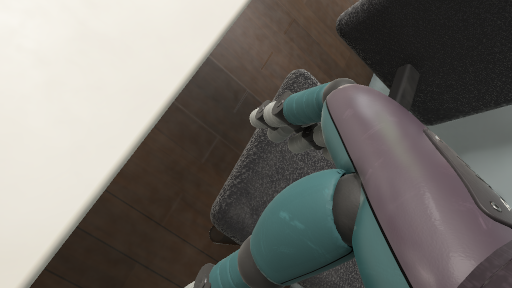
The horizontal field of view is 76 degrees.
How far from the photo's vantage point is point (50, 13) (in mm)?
323

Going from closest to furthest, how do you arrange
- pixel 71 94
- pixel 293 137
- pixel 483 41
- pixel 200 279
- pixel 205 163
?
pixel 200 279 < pixel 293 137 < pixel 71 94 < pixel 483 41 < pixel 205 163

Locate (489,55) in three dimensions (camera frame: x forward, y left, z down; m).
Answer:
(0.757, -0.535, -0.203)

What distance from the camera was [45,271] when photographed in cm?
91.1

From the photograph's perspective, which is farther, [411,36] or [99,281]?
[99,281]

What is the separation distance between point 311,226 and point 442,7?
802mm

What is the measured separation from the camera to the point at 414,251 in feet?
0.24

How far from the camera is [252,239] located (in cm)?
12.0

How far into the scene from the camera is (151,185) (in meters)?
1.11

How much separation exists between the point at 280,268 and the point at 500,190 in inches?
40.52

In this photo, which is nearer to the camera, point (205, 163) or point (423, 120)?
point (423, 120)

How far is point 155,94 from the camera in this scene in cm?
36.2

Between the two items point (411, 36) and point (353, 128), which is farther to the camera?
point (411, 36)

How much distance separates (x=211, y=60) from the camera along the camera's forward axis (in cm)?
134.1

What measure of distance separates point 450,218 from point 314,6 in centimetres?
185.4

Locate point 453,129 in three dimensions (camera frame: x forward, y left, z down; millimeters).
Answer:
(1166, -697, -51)

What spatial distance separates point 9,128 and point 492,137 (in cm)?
119.8

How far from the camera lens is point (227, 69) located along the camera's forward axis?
54.04 inches

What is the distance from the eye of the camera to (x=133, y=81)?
352mm

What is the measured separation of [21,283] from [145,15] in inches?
11.34

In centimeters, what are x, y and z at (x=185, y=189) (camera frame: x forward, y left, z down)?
(116.9, 24.9, 16.1)

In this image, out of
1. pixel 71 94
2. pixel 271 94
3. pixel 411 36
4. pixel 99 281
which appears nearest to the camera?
pixel 71 94

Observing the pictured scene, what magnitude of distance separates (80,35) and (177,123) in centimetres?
88.0
